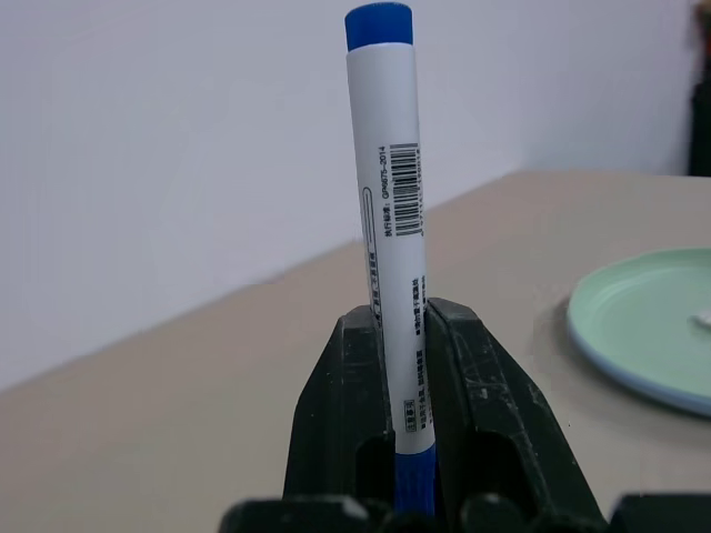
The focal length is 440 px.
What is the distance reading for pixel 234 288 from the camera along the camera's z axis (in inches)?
24.71

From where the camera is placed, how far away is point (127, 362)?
479mm

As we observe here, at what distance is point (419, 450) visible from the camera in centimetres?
9.9

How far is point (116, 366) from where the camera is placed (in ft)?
1.555

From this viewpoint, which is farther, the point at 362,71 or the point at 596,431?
the point at 596,431

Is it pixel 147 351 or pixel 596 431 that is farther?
pixel 147 351

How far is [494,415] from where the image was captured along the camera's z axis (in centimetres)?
6.2

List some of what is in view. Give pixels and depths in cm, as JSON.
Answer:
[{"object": "marker", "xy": [391, 211], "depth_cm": 8.5}]

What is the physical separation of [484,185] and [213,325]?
1.826 ft

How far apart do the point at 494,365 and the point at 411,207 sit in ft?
0.112

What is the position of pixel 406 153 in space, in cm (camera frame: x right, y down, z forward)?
(1.0, -2.2, 8.3)

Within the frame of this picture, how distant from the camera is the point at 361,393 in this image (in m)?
0.065

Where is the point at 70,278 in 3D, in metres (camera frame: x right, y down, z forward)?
(-0.339, 0.011, 0.513)

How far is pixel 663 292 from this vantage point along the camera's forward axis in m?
0.379

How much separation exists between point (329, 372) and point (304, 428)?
0.010 m

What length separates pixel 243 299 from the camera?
0.567 m

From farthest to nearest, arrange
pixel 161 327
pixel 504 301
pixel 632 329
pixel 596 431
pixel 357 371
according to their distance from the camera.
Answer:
1. pixel 161 327
2. pixel 504 301
3. pixel 632 329
4. pixel 596 431
5. pixel 357 371

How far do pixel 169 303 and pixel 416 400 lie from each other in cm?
55.5
